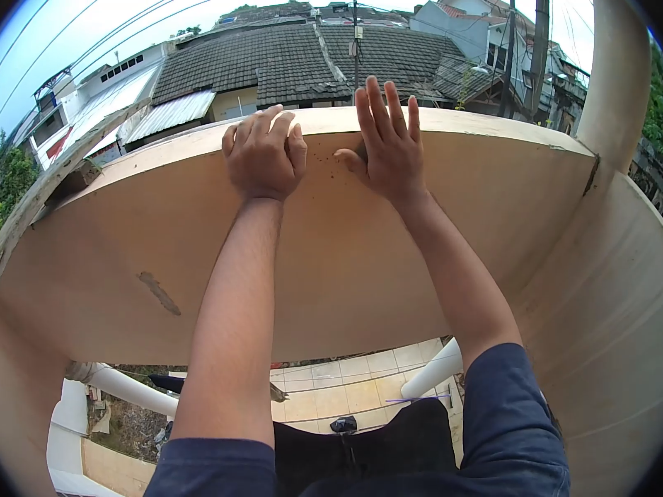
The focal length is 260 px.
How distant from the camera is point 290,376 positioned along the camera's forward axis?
330.7 cm

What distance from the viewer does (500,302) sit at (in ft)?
0.905

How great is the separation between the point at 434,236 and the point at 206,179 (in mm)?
336

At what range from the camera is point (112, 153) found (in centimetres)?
573.6

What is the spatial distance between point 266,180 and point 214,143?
113 mm

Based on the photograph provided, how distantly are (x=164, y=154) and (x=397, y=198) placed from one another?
376mm

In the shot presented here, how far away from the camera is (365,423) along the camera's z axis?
2.378 meters

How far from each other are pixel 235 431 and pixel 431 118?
1.611 ft

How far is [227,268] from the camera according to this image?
0.238 meters

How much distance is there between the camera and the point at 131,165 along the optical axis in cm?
32.2

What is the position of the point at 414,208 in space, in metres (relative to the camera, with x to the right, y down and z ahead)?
(0.115, -0.056, 0.340)

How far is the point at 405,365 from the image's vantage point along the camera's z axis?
323.5 centimetres

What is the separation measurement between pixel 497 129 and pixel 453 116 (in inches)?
3.78

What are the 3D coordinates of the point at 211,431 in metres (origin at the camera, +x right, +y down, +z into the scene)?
(-0.083, 0.128, 0.129)

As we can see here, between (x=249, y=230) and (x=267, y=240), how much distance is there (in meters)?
0.024

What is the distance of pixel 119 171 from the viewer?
31.7 centimetres

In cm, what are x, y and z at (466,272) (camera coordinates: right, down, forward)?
(17.7, 3.2, 29.9)

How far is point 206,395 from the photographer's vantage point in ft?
0.466
